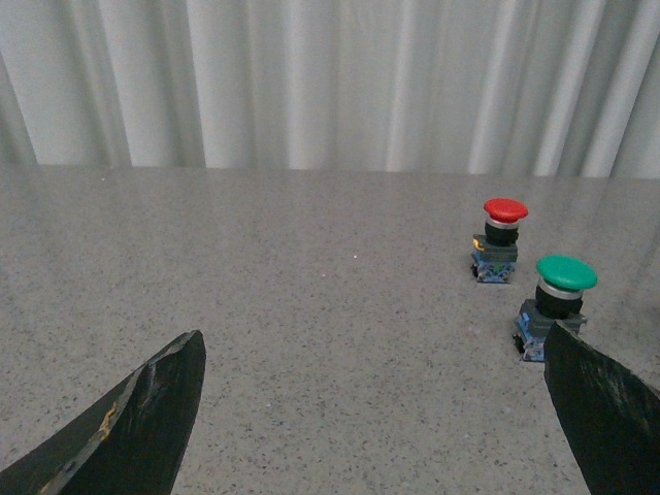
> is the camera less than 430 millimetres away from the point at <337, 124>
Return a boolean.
false
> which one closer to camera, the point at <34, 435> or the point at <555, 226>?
the point at <34, 435>
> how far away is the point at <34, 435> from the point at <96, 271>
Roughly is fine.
196 millimetres
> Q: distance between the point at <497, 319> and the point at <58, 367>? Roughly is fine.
345 millimetres
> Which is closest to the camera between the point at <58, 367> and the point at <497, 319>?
the point at <58, 367>
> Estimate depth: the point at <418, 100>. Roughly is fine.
645 millimetres
